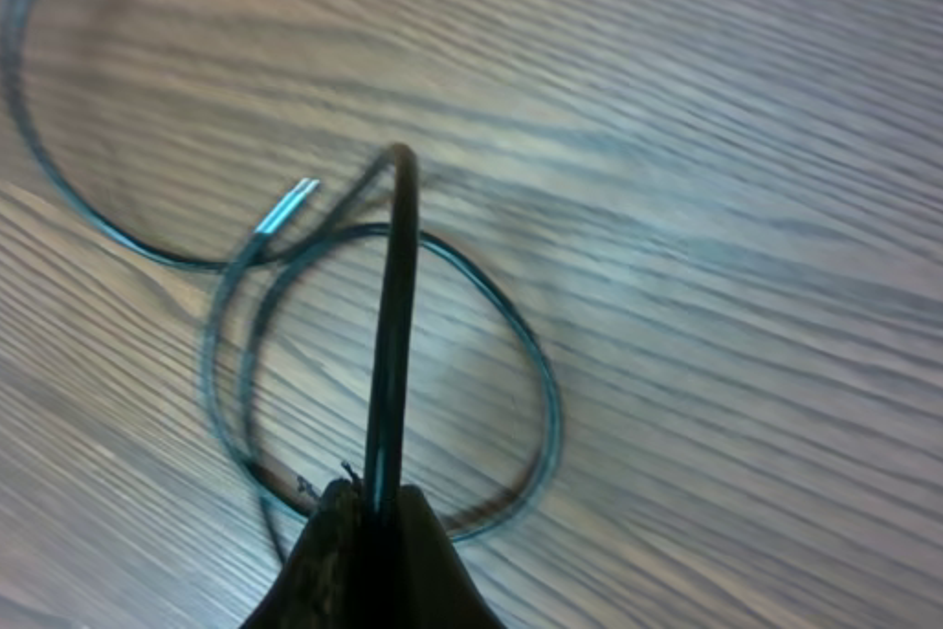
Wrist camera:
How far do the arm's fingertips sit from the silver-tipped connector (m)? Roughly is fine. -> 0.16
